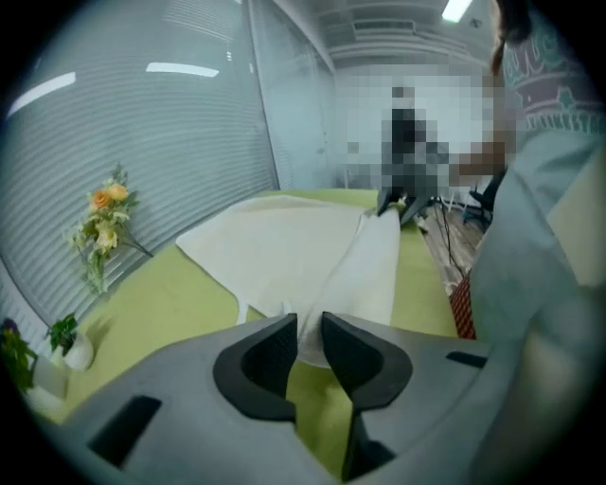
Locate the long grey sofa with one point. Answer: There isn't a long grey sofa in this view.
